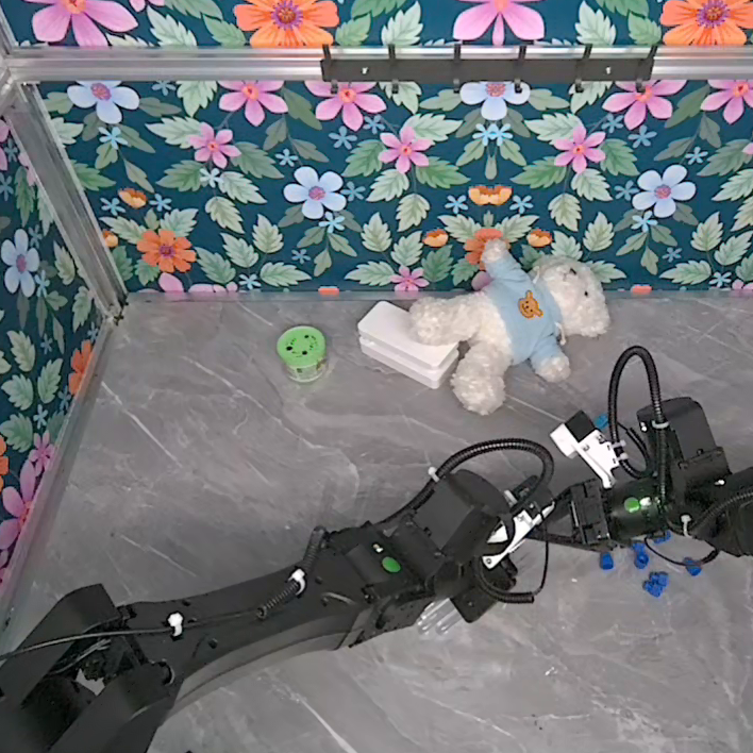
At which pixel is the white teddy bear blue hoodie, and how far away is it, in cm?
(526, 315), 109.5 cm
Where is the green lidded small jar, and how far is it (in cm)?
(303, 352), 110.2 cm
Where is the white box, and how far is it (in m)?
(387, 336), 1.118 m
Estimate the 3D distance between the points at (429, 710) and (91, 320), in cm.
80.2
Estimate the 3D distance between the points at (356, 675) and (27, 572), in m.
0.462
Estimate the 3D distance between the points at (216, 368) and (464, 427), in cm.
38.0
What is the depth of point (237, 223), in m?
1.159
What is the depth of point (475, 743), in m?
0.823
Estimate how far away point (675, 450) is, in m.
0.749
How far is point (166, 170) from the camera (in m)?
1.086
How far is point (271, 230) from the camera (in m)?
1.165
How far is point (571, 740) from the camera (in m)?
0.821
